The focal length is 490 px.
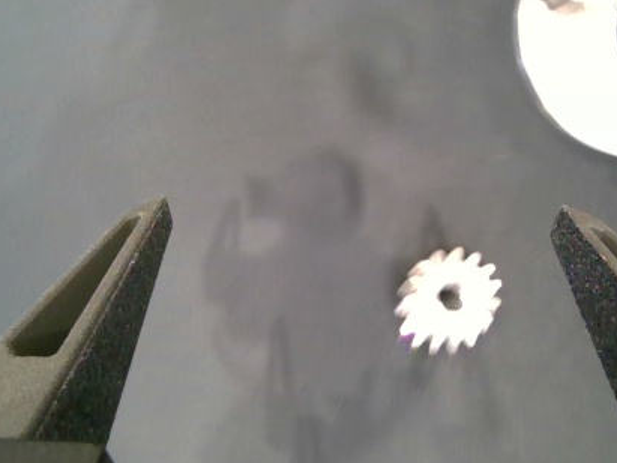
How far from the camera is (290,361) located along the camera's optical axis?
0.28 meters

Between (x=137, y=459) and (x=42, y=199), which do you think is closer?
(x=42, y=199)

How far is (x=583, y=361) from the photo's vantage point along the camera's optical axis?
0.915 ft

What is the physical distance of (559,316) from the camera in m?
0.28

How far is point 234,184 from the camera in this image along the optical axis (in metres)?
0.26

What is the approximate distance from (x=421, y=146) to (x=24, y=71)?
0.21 meters

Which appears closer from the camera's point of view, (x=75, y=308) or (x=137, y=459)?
(x=75, y=308)

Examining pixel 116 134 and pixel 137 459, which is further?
pixel 137 459

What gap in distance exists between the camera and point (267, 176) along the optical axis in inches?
10.27

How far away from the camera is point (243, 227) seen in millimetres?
264

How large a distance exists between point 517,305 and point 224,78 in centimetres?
20.4

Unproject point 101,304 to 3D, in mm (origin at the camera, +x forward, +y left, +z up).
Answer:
(87, 37, -13)

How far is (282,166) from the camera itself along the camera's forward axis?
260 mm

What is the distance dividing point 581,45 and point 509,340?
0.538ft

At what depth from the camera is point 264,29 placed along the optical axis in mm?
251

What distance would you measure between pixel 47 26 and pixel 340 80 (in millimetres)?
150

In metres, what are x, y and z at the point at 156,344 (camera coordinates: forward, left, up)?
(0.272, 0.084, -0.063)
